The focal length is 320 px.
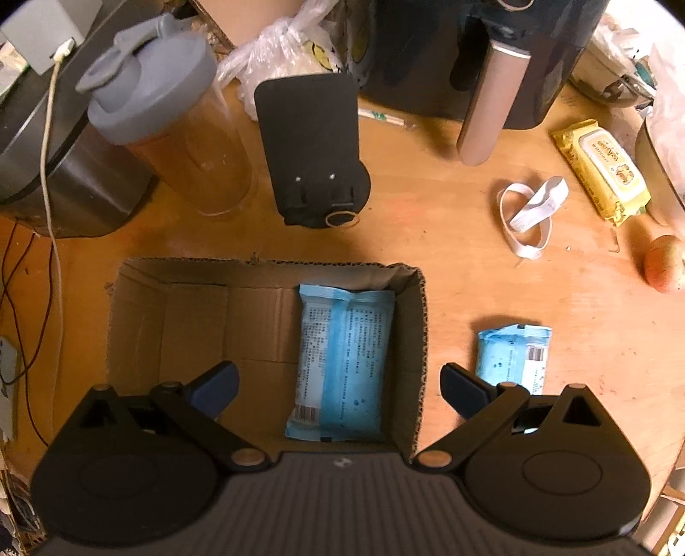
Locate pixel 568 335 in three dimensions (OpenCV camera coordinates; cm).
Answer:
(23.3, 4.6, 26.0)

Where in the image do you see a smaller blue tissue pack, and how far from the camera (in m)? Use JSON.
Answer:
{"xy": [513, 355], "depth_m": 0.243}

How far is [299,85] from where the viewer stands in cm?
16.7

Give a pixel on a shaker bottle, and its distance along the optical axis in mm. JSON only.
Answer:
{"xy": [171, 128], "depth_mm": 156}

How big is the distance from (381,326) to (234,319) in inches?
4.99

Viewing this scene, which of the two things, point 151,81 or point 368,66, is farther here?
point 368,66

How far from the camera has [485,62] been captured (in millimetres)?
171

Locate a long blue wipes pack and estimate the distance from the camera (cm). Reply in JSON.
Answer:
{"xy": [342, 359], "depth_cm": 23.5}

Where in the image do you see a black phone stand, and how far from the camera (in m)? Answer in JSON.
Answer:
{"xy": [312, 149], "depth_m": 0.205}

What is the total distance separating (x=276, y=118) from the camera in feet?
0.60

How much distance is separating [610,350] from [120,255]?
0.56 meters

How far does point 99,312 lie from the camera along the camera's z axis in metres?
0.28

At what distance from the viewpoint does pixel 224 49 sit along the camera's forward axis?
328 millimetres

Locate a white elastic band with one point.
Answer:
[530,209]

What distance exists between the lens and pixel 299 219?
0.25 meters

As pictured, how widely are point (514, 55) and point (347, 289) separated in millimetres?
229

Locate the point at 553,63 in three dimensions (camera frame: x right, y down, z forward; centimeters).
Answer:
(20.7, -21.9, 19.5)

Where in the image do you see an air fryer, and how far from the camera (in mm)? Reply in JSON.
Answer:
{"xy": [492, 63], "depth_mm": 167}

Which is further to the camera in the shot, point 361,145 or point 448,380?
point 361,145

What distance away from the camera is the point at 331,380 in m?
0.23

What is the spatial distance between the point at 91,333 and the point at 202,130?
262 millimetres

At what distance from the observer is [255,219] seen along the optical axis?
11.56 inches
